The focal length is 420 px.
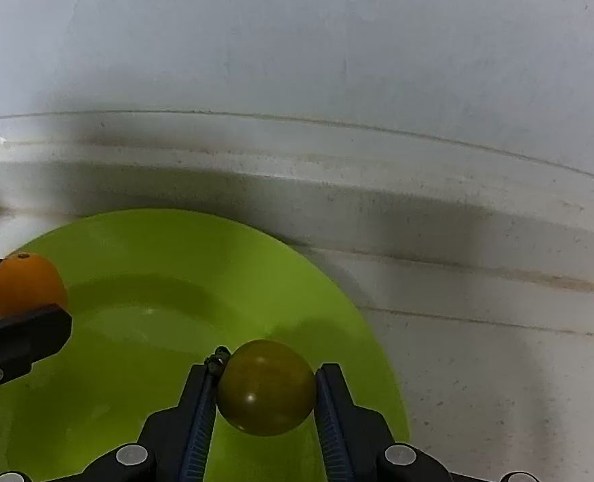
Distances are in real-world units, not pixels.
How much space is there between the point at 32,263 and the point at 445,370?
0.562 ft

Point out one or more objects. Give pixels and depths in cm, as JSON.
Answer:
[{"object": "green fruit", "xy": [267, 386], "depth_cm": 10.4}]

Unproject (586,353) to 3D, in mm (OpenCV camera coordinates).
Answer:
(149, 54, 171)

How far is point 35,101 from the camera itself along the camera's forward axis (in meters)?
0.17

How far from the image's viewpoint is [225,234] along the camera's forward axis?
0.18m

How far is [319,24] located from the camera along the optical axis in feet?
0.43

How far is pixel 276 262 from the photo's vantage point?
0.17 meters

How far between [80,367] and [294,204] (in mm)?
119

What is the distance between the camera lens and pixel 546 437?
14.7 cm

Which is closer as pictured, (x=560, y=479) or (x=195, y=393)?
(x=195, y=393)

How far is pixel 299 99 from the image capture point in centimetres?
15.9

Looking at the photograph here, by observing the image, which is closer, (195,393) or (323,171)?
(195,393)

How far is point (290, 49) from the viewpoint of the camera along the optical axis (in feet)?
0.46

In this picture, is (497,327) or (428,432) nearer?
(428,432)

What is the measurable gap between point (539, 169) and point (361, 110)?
8.4 centimetres

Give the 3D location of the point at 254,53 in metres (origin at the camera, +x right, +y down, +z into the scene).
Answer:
(-0.015, -0.070, 0.143)

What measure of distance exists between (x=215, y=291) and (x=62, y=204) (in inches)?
4.35

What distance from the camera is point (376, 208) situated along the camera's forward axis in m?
0.18
